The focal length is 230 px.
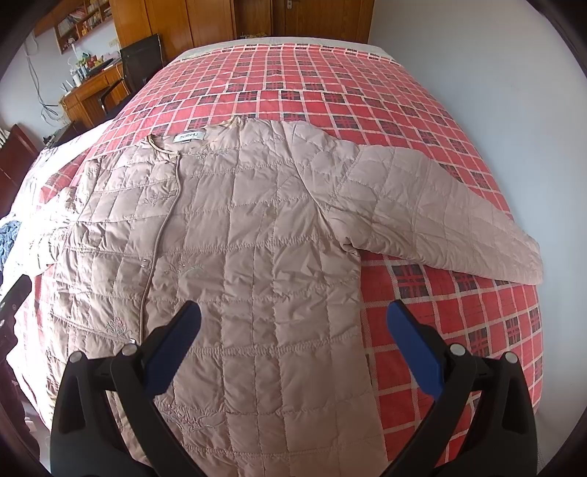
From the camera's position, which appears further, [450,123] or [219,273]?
[450,123]

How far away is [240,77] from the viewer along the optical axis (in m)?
0.47

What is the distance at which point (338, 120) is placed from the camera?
38.1 cm

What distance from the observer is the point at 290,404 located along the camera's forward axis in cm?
16.6

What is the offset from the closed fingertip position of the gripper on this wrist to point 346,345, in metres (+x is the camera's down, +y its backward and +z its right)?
(0.062, -0.061, 0.046)

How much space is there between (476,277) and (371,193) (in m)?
0.20

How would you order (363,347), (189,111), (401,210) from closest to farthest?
(363,347) < (401,210) < (189,111)

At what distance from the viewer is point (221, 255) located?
0.780 feet

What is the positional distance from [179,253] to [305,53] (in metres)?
0.77

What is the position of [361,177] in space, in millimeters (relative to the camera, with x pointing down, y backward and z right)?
(-82, -278, 85)

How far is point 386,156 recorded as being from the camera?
0.931ft

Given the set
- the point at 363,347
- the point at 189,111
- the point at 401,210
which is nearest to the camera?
the point at 363,347

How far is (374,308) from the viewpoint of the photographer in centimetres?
22.7

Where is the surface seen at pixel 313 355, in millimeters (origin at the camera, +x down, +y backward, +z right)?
(106, -188, 16)

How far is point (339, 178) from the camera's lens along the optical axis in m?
0.28

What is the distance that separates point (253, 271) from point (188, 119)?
0.37 meters

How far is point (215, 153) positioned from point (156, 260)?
18.3 centimetres

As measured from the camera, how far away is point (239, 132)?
33.0 cm

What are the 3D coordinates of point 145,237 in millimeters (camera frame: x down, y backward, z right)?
(-4, -246, -196)

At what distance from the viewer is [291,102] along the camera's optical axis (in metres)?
0.41

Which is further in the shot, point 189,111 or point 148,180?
point 189,111

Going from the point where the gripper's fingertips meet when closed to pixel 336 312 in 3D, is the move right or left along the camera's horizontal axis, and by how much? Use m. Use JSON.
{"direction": "right", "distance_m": 0.038}

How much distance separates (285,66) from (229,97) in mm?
237

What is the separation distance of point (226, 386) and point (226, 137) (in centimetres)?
34.0

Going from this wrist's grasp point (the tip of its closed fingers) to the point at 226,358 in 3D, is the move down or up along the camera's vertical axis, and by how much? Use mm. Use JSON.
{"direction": "down", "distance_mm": 75}

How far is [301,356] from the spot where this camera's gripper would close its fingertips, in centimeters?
9.2

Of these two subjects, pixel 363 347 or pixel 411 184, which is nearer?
pixel 363 347
